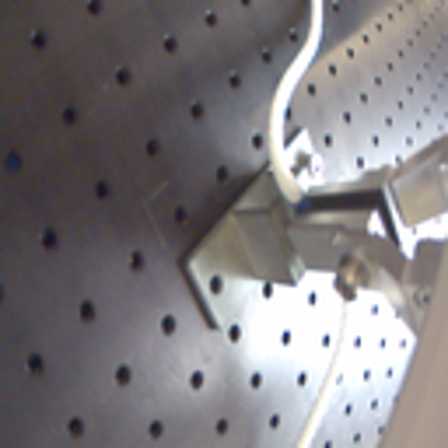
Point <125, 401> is 0 centimetres above the table.
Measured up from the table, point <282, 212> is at 3 centimetres.
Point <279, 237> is 3 centimetres above the table.
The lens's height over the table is 13 centimetres.
